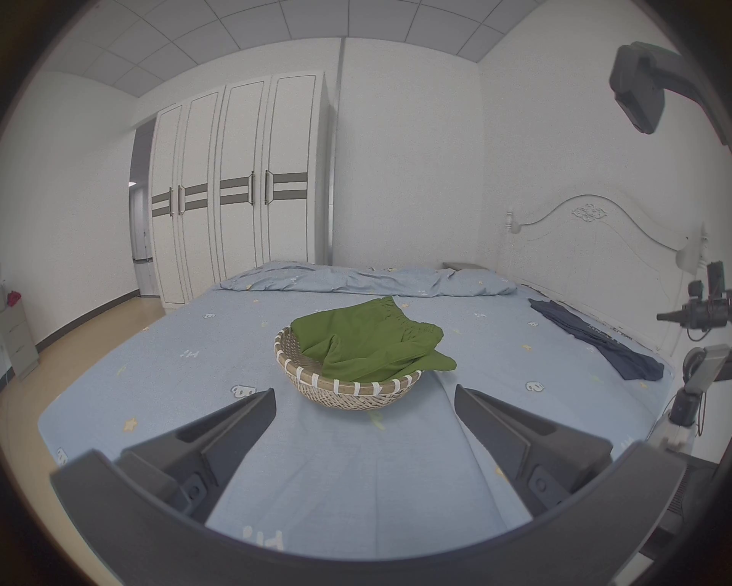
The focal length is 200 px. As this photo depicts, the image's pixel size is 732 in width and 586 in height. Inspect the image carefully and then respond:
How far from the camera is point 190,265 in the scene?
1.316 meters

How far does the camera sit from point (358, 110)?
4.769 feet

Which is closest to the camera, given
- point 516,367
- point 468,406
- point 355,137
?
point 468,406

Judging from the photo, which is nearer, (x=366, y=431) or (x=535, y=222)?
(x=366, y=431)

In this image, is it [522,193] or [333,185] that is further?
[333,185]

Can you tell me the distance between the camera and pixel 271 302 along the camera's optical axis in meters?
0.752

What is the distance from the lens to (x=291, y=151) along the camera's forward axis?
1132 millimetres

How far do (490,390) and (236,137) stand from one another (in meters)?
1.930

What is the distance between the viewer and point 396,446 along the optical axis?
0.788 ft

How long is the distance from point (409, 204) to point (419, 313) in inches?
56.12

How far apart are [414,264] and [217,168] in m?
1.922

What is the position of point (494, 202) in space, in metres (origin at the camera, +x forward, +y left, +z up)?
(1.567, -1.216, 0.863)

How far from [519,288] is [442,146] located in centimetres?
153.4

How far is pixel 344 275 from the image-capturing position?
3.171ft

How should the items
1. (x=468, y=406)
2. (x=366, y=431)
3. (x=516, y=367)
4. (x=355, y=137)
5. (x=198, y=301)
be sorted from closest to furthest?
1. (x=468, y=406)
2. (x=366, y=431)
3. (x=516, y=367)
4. (x=198, y=301)
5. (x=355, y=137)

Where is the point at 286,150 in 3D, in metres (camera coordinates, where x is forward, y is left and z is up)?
(1.126, 0.550, 0.992)

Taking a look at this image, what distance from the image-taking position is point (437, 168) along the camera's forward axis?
5.511ft

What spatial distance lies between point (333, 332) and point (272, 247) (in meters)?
1.175

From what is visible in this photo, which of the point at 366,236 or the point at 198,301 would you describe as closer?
the point at 198,301

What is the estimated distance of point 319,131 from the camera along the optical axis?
1.162 m

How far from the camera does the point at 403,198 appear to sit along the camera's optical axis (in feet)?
5.776

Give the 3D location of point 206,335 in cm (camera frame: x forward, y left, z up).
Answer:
(47.6, 46.7, -12.4)

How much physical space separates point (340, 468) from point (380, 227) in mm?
1849
